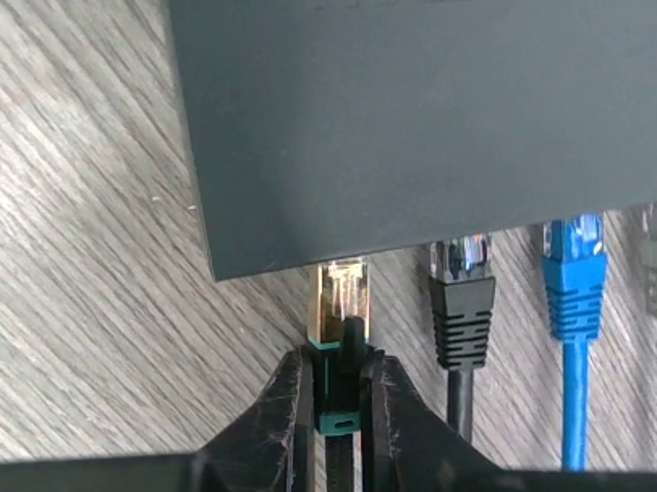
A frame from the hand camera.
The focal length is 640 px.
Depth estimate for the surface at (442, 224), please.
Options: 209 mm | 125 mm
125 mm
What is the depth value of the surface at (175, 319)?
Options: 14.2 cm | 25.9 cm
14.2 cm
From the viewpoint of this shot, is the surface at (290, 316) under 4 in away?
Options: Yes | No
No
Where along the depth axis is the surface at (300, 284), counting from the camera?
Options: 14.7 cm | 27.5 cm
14.7 cm
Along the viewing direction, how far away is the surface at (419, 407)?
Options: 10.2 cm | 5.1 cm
10.2 cm
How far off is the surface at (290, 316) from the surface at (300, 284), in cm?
0.8 cm
